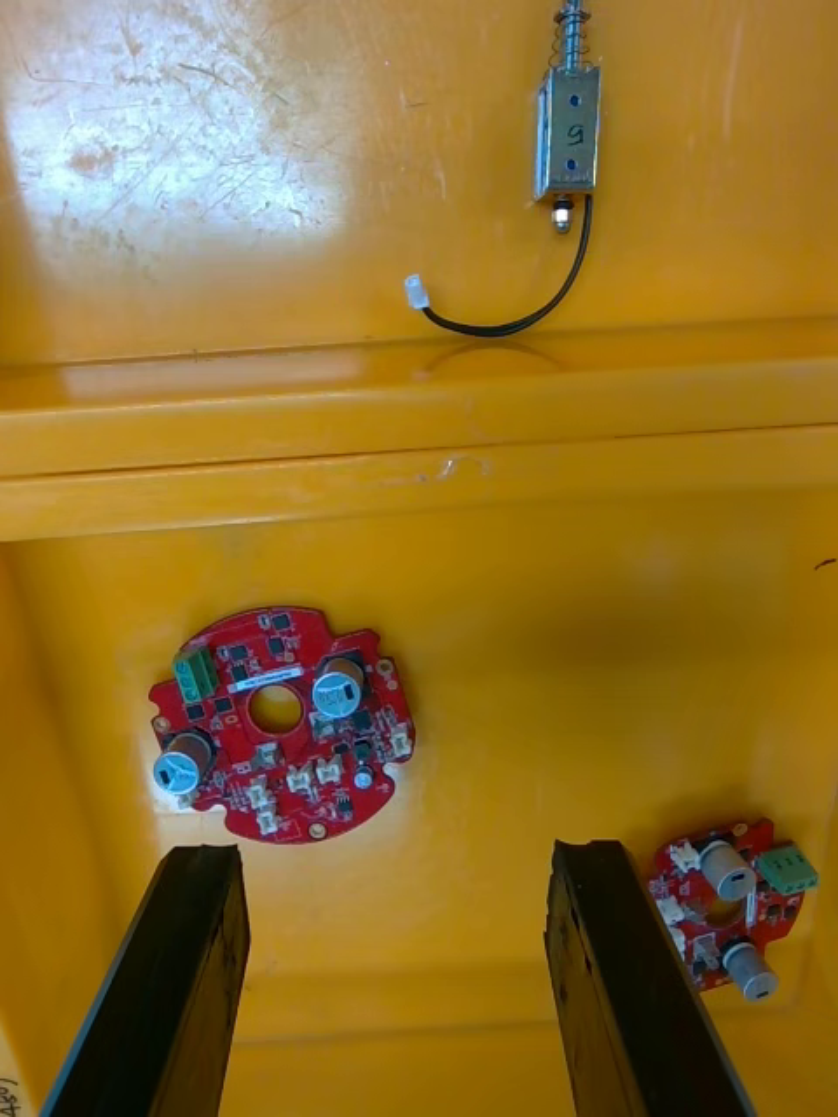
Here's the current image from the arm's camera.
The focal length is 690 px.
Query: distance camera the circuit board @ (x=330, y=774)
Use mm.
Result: 246 mm.
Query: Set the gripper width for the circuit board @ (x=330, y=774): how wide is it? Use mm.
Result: 92 mm.
